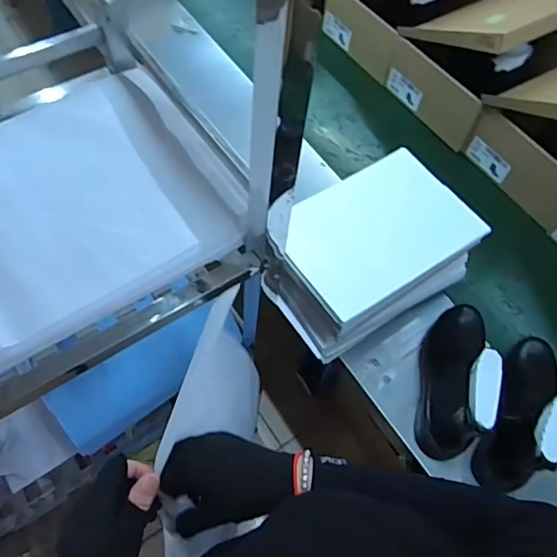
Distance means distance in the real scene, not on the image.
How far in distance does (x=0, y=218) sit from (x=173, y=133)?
0.259 meters

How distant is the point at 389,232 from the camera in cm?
86.6

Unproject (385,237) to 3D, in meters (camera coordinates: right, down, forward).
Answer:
(0.183, -0.070, 0.869)

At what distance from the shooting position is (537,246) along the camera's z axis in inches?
40.23

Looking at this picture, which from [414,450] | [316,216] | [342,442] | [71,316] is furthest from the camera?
[342,442]

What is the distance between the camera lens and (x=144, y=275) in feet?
1.999

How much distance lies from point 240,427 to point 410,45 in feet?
2.935

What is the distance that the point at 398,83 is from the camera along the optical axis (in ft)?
3.823

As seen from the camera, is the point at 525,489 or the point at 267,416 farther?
the point at 267,416

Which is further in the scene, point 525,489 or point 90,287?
point 525,489

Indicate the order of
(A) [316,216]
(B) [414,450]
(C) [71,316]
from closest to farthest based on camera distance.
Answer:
(C) [71,316] → (B) [414,450] → (A) [316,216]

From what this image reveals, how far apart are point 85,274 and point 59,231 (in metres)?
0.073

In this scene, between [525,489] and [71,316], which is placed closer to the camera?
[71,316]

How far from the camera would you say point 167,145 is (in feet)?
2.281

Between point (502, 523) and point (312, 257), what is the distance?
0.582 metres

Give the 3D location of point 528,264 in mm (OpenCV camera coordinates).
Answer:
(508, -27, 1034)

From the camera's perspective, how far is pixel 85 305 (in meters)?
0.579

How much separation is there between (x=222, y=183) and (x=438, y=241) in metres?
0.376

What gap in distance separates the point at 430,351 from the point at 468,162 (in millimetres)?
484

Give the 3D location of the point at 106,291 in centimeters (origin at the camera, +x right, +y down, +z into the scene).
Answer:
(-21.0, 1.7, 58.9)

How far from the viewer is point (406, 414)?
2.606ft

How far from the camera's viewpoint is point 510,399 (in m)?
0.713

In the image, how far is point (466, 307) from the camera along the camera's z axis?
840 mm
